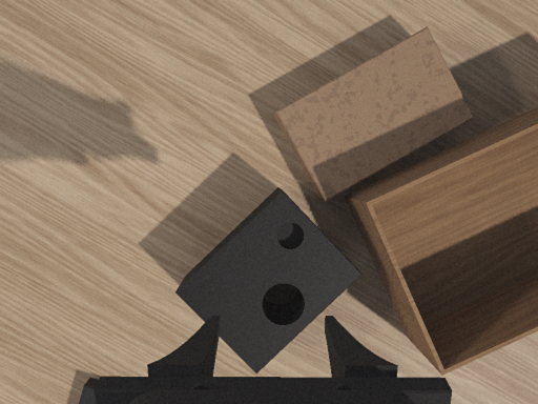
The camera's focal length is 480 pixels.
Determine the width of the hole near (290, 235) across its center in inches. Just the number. 0.5
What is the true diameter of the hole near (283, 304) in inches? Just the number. 0.8
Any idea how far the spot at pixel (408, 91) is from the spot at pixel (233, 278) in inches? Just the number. 5.2
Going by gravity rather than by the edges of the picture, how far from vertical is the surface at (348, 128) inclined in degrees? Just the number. 90
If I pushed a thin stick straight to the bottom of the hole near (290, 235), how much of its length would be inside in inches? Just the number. 0.3
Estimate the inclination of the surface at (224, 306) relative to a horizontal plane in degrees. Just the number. 0
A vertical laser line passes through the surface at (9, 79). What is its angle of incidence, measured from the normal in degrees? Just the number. 0
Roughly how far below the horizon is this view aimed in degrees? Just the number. 86
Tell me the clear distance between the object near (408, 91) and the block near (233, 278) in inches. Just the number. 0.5
